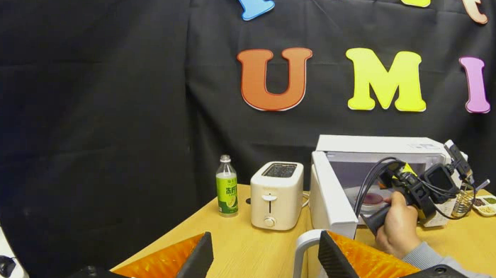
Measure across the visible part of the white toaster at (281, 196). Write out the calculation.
Physical size ≈ 13.1 cm
Edge pixels: (250, 195), (301, 197)
Size in pixels = √((301 − 250)² + (197 − 195)²) = 51 px
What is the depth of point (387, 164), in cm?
37.4
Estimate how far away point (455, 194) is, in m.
0.313
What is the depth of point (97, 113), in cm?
62.2
